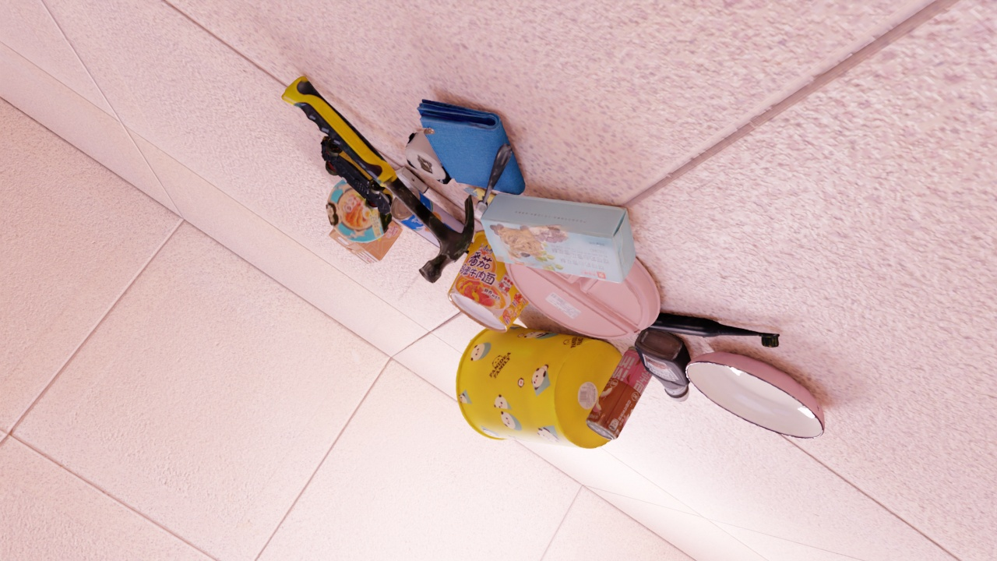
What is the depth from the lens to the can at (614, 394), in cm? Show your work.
Edge pixels: (640, 357), (597, 434)
Physical span across the view: about 14.2 cm
Span in the image = sqrt((640 - 597)^2 + (434 - 357)^2) = 88 px
Focal length: about 710 px
Depth = focal length * physical span / span in the image = 710 * 14.2 / 88 = 114.6 cm
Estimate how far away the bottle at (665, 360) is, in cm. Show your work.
Edge pixels: (638, 335), (688, 394)
Physical span across the view: about 11.8 cm
Span in the image = sqrt((688 - 638)^2 + (394 - 335)^2) = 77 px
Depth = focal length * physical span / span in the image = 710 * 11.8 / 77 = 108.8 cm
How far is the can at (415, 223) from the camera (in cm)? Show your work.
Edge pixels: (393, 200), (462, 227)
Physical span across the view: about 11.1 cm
Span in the image = sqrt((462 - 393)^2 + (227 - 200)^2) = 74 px
Depth = focal length * physical span / span in the image = 710 * 11.1 / 74 = 106.5 cm
